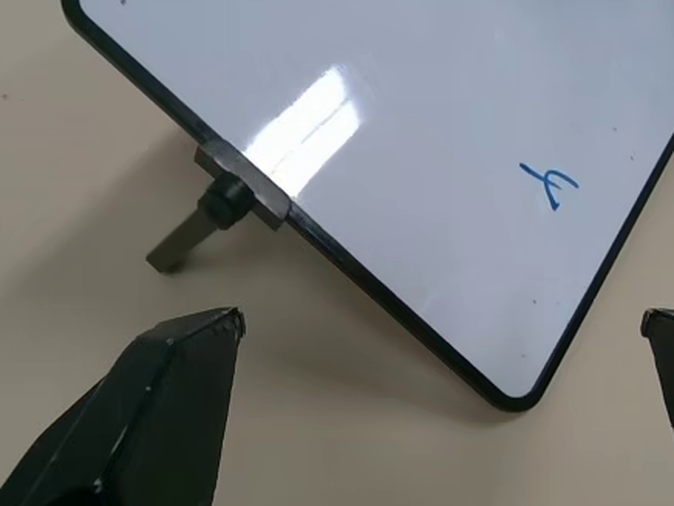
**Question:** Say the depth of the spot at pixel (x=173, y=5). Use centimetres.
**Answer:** Around 20.2 centimetres

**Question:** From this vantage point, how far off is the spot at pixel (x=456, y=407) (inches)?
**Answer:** Around 8.3 inches

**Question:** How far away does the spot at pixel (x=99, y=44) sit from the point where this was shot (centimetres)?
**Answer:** Around 19.2 centimetres

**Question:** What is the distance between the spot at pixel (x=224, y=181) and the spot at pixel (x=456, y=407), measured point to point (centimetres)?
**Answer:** Around 11.0 centimetres

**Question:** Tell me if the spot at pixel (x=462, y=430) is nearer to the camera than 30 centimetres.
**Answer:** Yes

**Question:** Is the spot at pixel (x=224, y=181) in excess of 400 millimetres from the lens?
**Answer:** No

